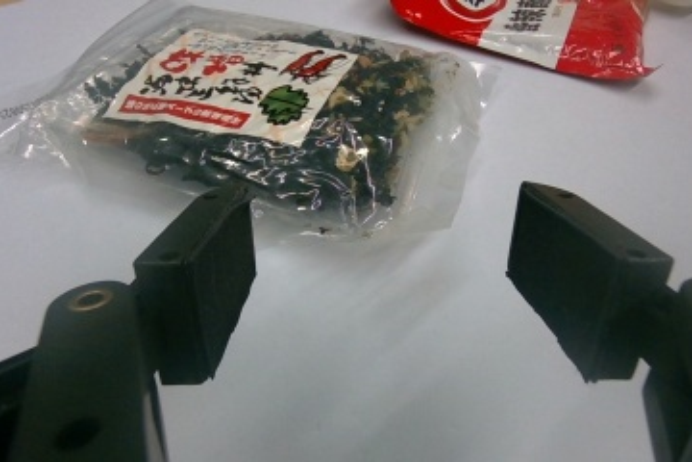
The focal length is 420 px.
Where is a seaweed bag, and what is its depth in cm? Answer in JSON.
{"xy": [212, 97], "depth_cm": 22.8}
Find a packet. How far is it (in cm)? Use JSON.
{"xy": [577, 35], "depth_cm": 30.2}
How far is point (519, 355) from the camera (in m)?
0.172
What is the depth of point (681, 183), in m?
0.236
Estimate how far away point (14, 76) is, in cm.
27.4
